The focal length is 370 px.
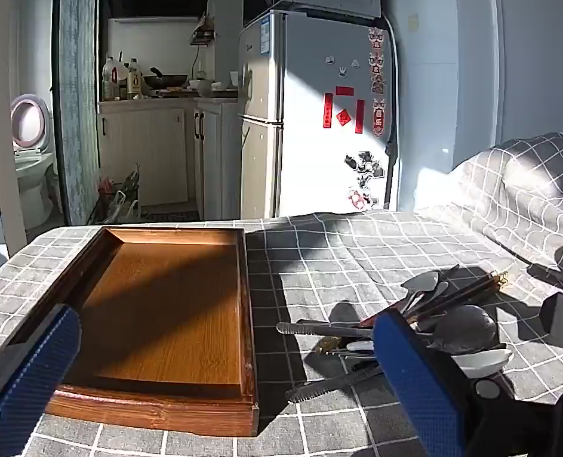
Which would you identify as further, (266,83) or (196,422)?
(266,83)

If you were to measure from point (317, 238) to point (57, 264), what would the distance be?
32.6 centimetres

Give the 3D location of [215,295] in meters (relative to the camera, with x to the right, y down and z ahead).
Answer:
(-0.059, 0.061, 0.327)

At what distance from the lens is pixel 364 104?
101.1 cm

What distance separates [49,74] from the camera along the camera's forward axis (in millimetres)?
2077

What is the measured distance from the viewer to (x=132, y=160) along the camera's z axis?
2.06 meters

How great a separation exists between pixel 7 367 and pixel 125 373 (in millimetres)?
173

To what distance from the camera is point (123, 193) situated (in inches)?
68.24

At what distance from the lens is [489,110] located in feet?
2.93

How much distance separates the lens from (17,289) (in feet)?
1.00

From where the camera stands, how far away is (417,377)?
86 millimetres

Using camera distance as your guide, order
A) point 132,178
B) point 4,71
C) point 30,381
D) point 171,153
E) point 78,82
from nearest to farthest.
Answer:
point 30,381 → point 4,71 → point 78,82 → point 132,178 → point 171,153

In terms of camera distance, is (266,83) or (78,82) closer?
(266,83)

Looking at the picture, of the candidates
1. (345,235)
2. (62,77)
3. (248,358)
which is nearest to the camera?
(248,358)

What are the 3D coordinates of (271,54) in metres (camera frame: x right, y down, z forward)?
(-0.015, -0.454, 0.888)

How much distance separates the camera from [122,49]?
2.20 meters

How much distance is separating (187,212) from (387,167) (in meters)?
1.41

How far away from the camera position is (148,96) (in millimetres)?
2087

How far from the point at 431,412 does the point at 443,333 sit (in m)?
0.24

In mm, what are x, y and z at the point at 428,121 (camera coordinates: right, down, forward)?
(432, -295, 965)

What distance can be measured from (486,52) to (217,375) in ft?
3.43

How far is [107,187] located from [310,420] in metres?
1.87
